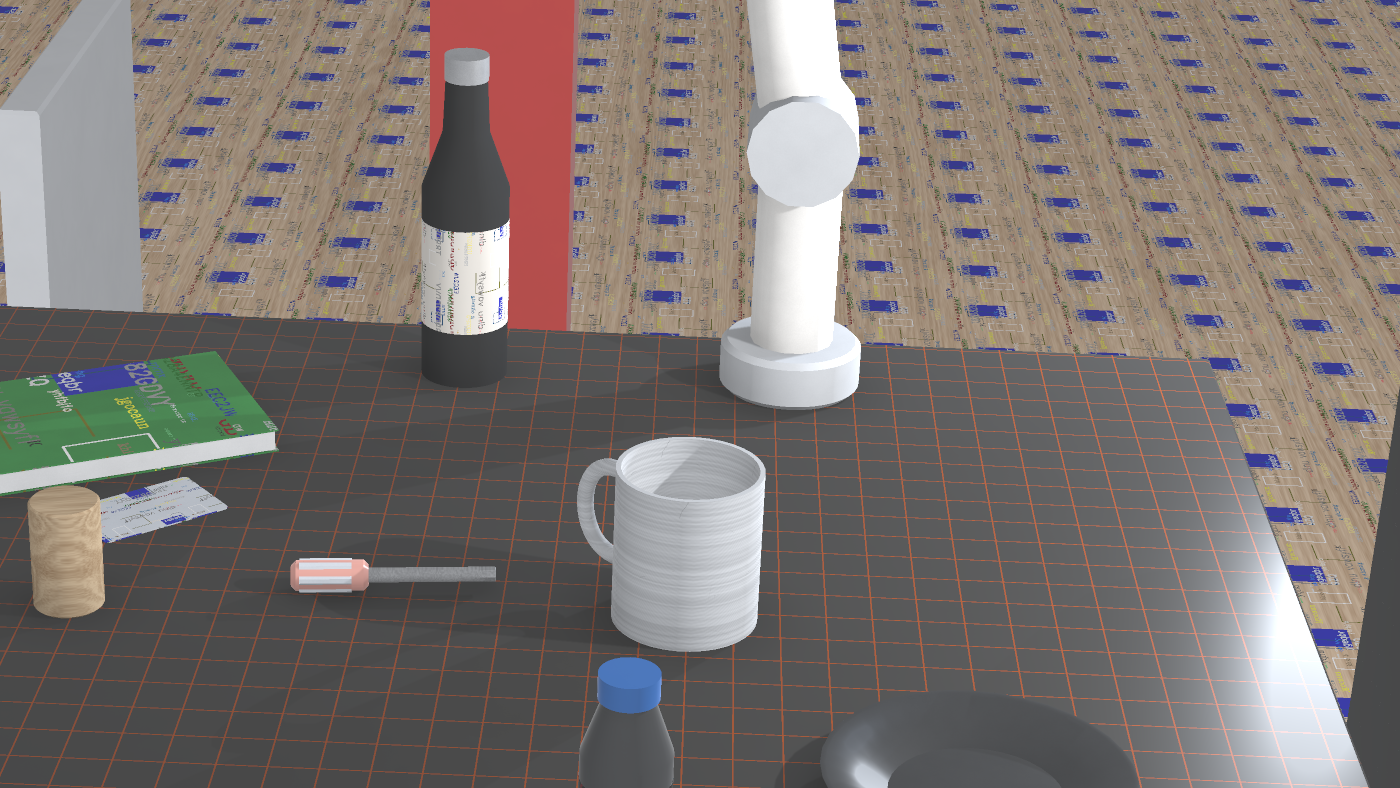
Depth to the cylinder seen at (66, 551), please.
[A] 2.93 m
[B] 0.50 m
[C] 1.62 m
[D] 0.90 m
[C]
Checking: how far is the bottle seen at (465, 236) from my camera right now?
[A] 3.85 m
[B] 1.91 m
[B]
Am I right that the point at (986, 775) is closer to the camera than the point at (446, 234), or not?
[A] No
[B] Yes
[B]
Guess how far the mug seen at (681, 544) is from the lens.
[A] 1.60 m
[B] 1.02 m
[A]
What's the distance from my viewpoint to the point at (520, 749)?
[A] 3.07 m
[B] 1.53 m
[B]
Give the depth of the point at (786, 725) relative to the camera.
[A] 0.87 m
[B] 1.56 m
[B]
